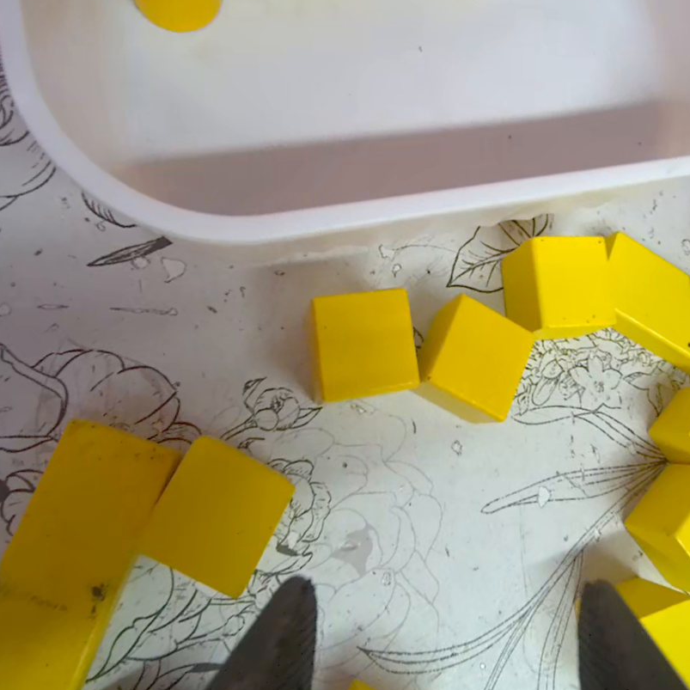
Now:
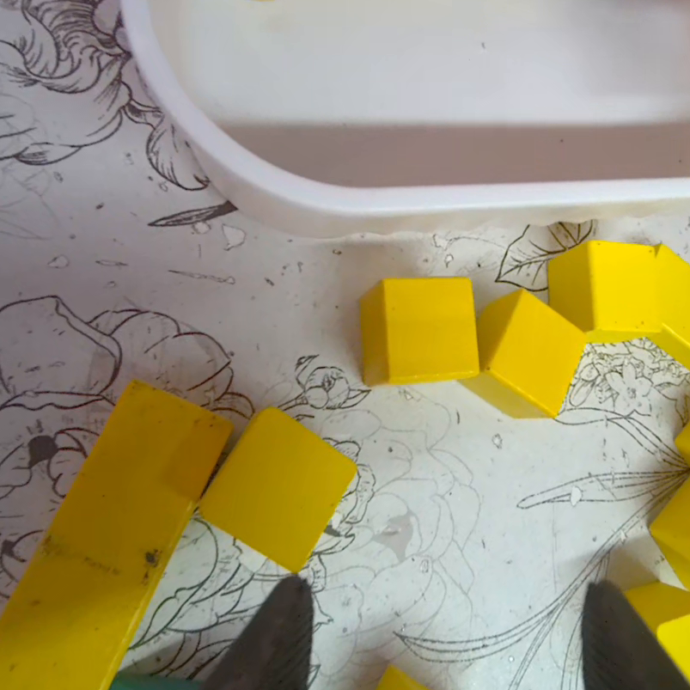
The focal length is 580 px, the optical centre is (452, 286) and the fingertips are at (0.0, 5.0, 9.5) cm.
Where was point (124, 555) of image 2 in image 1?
[71, 591]
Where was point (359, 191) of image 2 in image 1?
[278, 216]
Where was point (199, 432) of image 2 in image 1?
[140, 465]
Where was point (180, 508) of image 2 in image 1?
[127, 541]
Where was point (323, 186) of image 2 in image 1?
[234, 218]
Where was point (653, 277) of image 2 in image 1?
[605, 269]
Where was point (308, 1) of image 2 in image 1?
[235, 26]
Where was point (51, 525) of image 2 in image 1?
[0, 567]
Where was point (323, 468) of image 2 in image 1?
[259, 493]
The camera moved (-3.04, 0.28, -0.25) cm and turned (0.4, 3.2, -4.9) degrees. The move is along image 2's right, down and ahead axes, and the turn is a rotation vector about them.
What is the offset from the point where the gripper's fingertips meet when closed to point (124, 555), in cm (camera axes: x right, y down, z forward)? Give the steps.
Same point in image 1: (71, 591)
Lens distortion: small
Without the rotation = (71, 591) rotated by (-0.4, -3.2, 4.9) degrees = (-5, 572)
Parallax in x = -5 - 124 = -129 px
Pixels from centre = -5 - 452 = -457 px
Depth = (focal length * move right - pixels from centre * move ahead) / parallax = (580 * (-3.04) - (-457) * (-0.25)) / (-129) = (-1763.2 - 114.25) / (-129) = -1877.45 / (-129) = 14.6 cm
Right of the camera: about -8.3 cm
Down from the camera: about 6.3 cm
From the fingertips = (right, down, depth) - fingertips = (-8.3, 6.3, 14.6) - (0.0, 5.0, 9.5) = (-8.3, 1.3, 5.1) cm
Is that point where the fingertips would close? no
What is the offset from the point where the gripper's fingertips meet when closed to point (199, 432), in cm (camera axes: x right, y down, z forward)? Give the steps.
Same point in image 1: (140, 465)
Lens distortion: small
Without the rotation = (140, 465) rotated by (-0.4, -3.2, 4.9) degrees = (81, 446)
Parallax in x = 81 - 199 = -118 px
Pixels from centre = 81 - 452 = -371 px
Depth = (focal length * move right - pixels from centre * move ahead) / parallax = (580 * (-3.04) - (-371) * (-0.25)) / (-118) = (-1763.2 - 92.75) / (-118) = -1855.95 / (-118) = 15.7 cm
Right of the camera: about -6.8 cm
Down from the camera: about 3.7 cm
From the fingertips = (right, down, depth) - fingertips = (-6.8, 3.7, 15.7) - (0.0, 5.0, 9.5) = (-6.8, -1.3, 6.2) cm
Is that point where the fingertips would close? no
